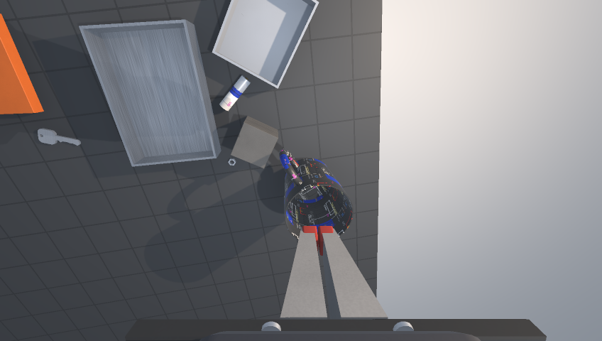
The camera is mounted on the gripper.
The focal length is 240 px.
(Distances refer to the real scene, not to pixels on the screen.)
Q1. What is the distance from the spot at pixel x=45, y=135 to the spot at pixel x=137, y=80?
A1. 15.0 centimeters.

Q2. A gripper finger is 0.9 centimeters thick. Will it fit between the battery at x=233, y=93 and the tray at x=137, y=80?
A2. Yep.

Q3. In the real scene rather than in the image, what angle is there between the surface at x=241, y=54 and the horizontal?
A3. 0°.

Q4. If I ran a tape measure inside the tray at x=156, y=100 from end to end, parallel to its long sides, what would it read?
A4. 15.8 centimeters.

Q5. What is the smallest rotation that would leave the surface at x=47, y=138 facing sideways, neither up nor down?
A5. 90°.

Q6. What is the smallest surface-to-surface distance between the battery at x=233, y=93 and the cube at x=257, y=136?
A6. 2.4 centimeters.

